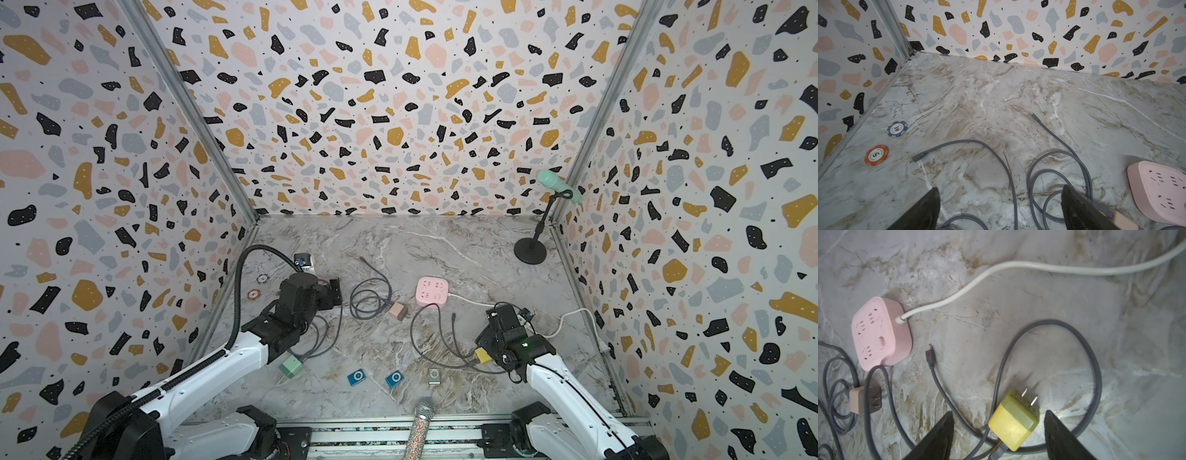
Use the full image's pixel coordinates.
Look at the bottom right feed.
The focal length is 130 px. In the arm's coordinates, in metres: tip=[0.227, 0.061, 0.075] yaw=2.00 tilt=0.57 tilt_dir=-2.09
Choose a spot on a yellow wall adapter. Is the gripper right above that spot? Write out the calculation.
Yellow wall adapter: at (1014, 421)
Spot straight below the gripper: (1016, 392)
Error right in the picture ≈ 0.000 m
Error up in the picture ≈ -0.025 m
Picture right, in the arm's axes = (cos(yaw), sin(yaw)) = (cos(2.00), sin(2.00)) = (-0.416, 0.909)
Picture up, in the arm's axes = (-sin(yaw), cos(yaw)) = (-0.909, -0.416)
Move = error right × picture right + error up × picture up = 0.000 × (-0.416, 0.909) + (-0.025) × (-0.909, -0.416) = (0.023, 0.010) m
Goal = tip + move = (0.227, 0.061) + (0.023, 0.010) = (0.250, 0.071) m
Length of the move = √(0.023² + 0.010²) = 0.025 m
Lined up (within 0.02 m)? 0.025 ≥ 0.02, so no
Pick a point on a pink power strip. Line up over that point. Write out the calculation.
Pink power strip: at (880, 333)
Spot straight below the gripper: (1016, 392)
Error right in the picture ≈ -0.206 m
Error up in the picture ≈ 0.064 m
Picture right, in the arm's axes = (cos(yaw), sin(yaw)) = (cos(2.00), sin(2.00)) = (-0.416, 0.909)
Picture up, in the arm's axes = (-sin(yaw), cos(yaw)) = (-0.909, -0.416)
Move = error right × picture right + error up × picture up = -0.206 × (-0.416, 0.909) + 0.064 × (-0.909, -0.416) = (0.028, -0.214) m
Goal = tip + move = (0.227, 0.061) + (0.028, -0.214) = (0.255, -0.153) m
Length of the move = √(0.028² + (-0.214)²) = 0.216 m
Lined up to begin with (within 0.02 m)? 0.216 ≥ 0.02, so no
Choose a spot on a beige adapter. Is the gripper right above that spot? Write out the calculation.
Beige adapter: at (858, 400)
Spot straight below the gripper: (1016, 392)
Error right in the picture ≈ -0.270 m
Error up in the picture ≈ -0.042 m
Picture right, in the arm's axes = (cos(yaw), sin(yaw)) = (cos(2.00), sin(2.00)) = (-0.416, 0.909)
Picture up, in the arm's axes = (-sin(yaw), cos(yaw)) = (-0.909, -0.416)
Move = error right × picture right + error up × picture up = -0.270 × (-0.416, 0.909) + (-0.042) × (-0.909, -0.416) = (0.150, -0.228) m
Goal = tip + move = (0.227, 0.061) + (0.150, -0.228) = (0.377, -0.167) m
Length of the move = √(0.150² + (-0.228)²) = 0.273 m
Lined up (within 0.02 m)? 0.273 ≥ 0.02, so no
